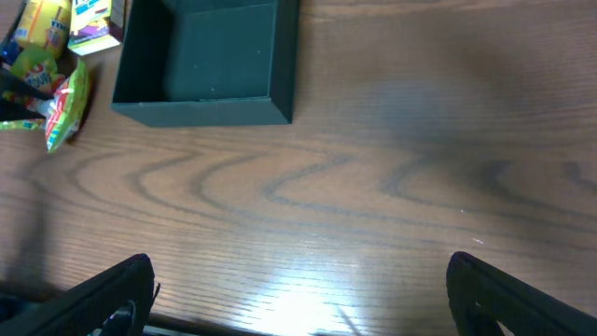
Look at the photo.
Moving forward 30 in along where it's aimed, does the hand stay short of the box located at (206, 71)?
No
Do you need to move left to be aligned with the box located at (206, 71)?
Yes
